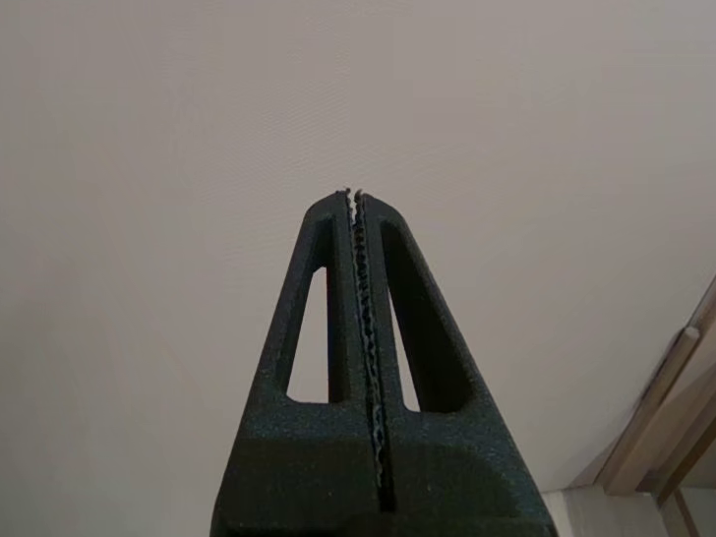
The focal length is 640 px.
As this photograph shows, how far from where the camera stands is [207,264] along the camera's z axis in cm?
48.6

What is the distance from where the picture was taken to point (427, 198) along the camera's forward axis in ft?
1.557

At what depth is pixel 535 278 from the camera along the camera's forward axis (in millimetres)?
558

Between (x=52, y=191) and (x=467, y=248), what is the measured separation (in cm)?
31.7

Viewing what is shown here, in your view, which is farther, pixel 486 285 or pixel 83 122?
pixel 486 285

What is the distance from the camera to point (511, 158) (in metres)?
0.462

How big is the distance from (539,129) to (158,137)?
258 millimetres

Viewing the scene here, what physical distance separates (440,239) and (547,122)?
0.118m

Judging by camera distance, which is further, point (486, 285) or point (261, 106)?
point (486, 285)

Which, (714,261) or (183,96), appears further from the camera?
(714,261)

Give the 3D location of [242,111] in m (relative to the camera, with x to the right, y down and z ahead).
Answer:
(-0.076, -0.101, 0.399)

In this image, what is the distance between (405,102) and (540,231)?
171 mm

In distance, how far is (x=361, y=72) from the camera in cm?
39.4

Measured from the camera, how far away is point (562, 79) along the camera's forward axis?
0.421 meters

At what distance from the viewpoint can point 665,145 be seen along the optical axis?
468mm

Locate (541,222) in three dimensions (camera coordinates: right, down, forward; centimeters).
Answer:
(14.0, -3.6, 51.1)

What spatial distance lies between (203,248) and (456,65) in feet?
0.735

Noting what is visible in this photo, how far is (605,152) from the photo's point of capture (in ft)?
1.536

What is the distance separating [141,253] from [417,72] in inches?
9.49

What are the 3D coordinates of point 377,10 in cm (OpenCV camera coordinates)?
(1.0, -15.1, 36.8)

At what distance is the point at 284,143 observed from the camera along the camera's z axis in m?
0.421
